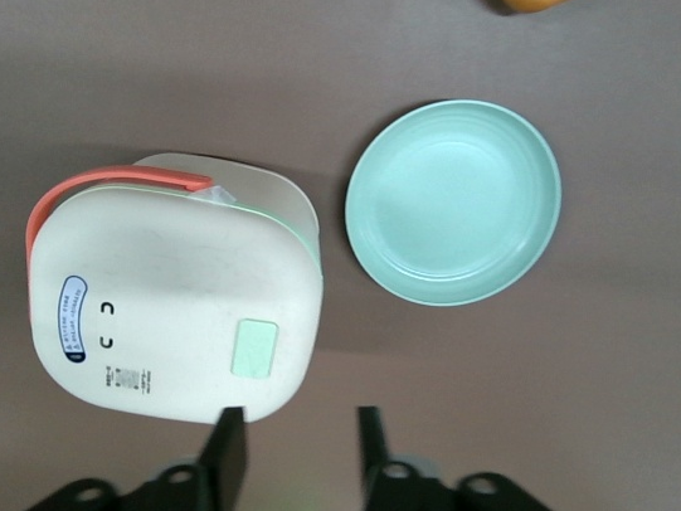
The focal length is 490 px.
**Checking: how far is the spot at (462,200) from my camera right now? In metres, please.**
0.473 metres

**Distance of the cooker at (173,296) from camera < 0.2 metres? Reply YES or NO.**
NO

